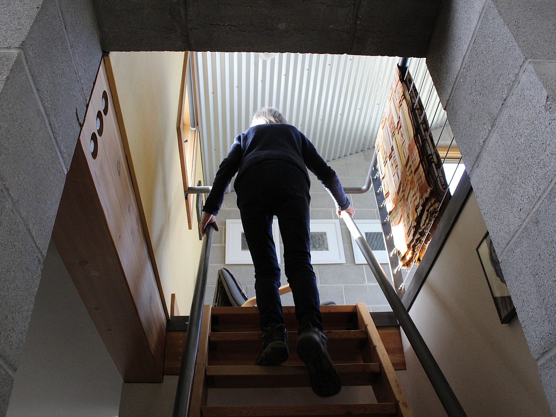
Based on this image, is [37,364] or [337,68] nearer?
[37,364]

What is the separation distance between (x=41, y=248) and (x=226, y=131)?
4.19 m

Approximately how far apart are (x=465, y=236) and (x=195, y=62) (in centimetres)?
326

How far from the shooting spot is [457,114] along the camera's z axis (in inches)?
49.2

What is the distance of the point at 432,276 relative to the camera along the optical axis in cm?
213

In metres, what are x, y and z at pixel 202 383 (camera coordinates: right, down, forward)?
(-0.28, 0.64, 1.77)

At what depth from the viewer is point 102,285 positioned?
177 centimetres

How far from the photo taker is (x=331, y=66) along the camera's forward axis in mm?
4551

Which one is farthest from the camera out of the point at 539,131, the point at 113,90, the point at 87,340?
the point at 87,340

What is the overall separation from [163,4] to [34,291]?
0.79 meters

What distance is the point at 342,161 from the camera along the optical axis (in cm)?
578

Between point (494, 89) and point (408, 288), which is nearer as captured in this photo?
point (494, 89)

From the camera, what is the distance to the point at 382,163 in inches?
115

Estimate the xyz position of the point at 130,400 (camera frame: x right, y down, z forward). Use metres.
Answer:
(-0.71, 0.92, 2.31)

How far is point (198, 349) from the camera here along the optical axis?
191cm

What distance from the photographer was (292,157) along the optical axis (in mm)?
2068

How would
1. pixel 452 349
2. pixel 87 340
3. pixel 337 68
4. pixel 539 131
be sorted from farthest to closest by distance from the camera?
1. pixel 337 68
2. pixel 87 340
3. pixel 452 349
4. pixel 539 131

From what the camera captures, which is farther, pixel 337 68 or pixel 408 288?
pixel 337 68

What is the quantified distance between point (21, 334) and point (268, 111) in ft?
6.11

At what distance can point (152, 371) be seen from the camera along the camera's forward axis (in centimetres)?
228

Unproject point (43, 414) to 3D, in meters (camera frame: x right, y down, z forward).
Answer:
(-1.60, 1.40, 3.28)

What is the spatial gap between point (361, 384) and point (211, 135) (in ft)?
11.7

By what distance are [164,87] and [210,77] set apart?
1726mm
